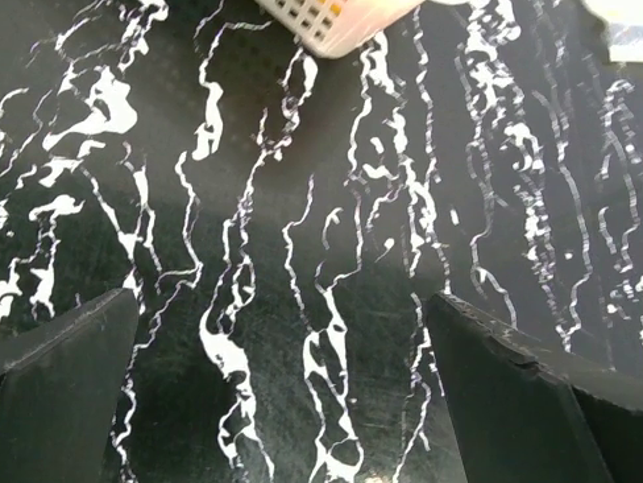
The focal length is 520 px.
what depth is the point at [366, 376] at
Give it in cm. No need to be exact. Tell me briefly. It's roughly 27 centimetres from the lens.
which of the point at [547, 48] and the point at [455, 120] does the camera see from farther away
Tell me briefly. The point at [547, 48], I'd say.
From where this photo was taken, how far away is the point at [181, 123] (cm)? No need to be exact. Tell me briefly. About 28 centimetres from the camera.
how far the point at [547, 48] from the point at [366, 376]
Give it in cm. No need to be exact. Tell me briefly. That's roughly 36 centimetres.
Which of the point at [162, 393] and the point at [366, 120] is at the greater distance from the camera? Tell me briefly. the point at [366, 120]
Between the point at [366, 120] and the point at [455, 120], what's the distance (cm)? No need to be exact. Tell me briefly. Looks like 8 centimetres.
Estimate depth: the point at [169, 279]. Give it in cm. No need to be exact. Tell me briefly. Its depth is about 24 centimetres.
